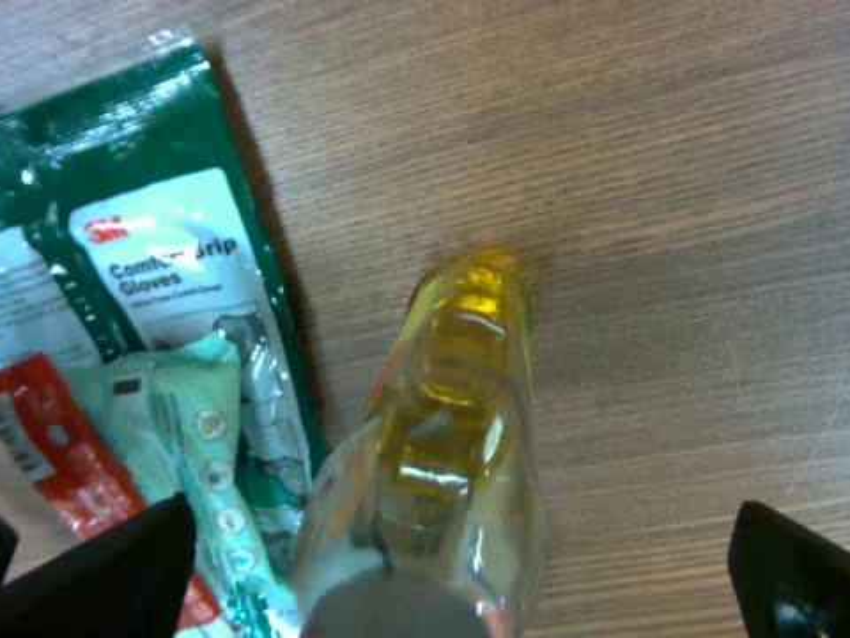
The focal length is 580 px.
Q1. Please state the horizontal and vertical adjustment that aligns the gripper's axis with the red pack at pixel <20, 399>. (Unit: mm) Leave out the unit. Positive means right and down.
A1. [-149, 33]

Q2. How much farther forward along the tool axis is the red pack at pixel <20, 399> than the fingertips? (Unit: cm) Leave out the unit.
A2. 9.0

